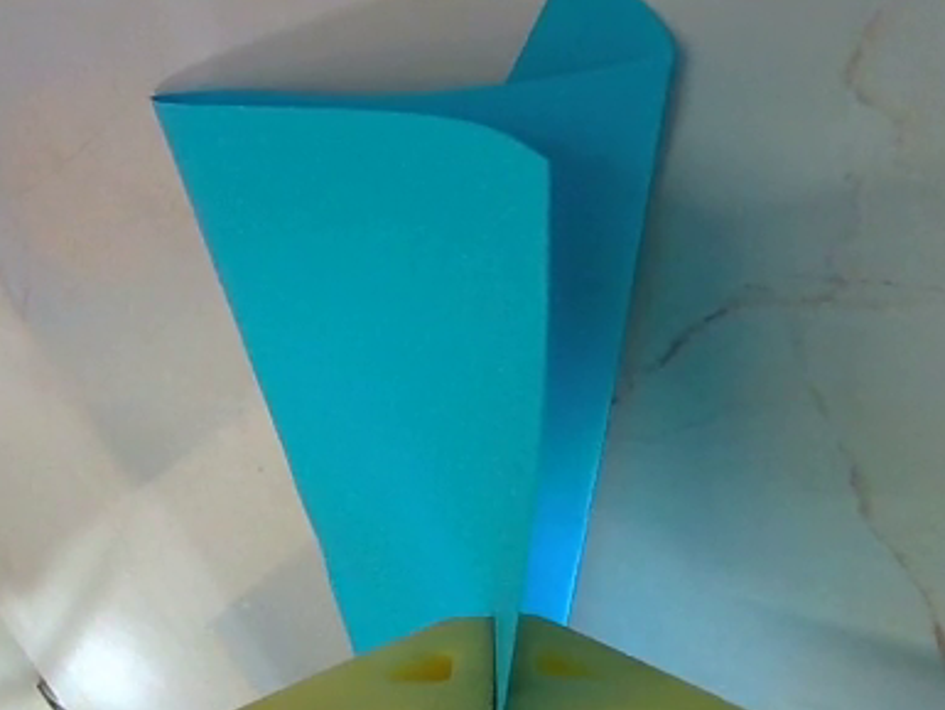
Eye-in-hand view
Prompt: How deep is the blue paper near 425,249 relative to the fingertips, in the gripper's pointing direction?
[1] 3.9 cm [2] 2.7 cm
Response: 2

